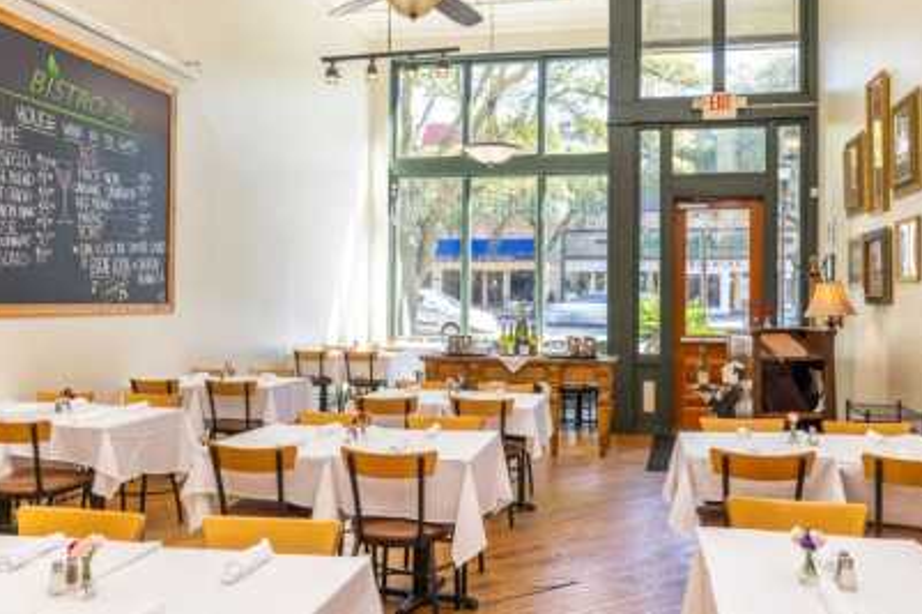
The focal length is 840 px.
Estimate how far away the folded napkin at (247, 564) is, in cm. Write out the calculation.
Opposite edges: (220, 579), (273, 548)
True size ~ 16.0 cm
Size in the image = sqrt((273 - 220)**2 + (579 - 548)**2) = 61 px
Distance = focal length * true size / size in the image = 840 * 16.0 / 61 = 220.3 cm
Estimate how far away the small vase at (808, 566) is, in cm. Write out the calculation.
Opposite edges: (810, 549), (808, 585)
True size ~ 9.3 cm
Size in the image = sqrt((810 - 808)**2 + (585 - 549)**2) = 36 px
Distance = focal length * true size / size in the image = 840 * 9.3 / 36 = 217.0 cm
